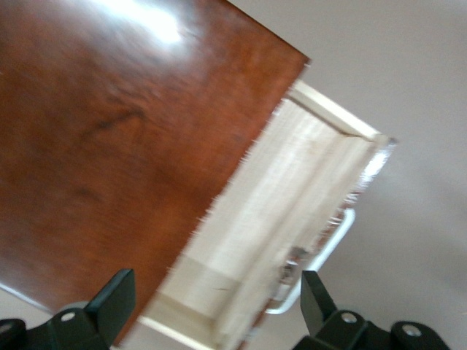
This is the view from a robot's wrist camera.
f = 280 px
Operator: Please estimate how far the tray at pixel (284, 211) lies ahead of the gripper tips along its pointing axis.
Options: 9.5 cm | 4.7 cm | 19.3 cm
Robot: 19.3 cm
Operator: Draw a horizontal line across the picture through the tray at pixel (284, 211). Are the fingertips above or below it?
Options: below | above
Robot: below
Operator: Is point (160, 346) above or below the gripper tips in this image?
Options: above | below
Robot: below
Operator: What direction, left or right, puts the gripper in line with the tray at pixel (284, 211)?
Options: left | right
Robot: right
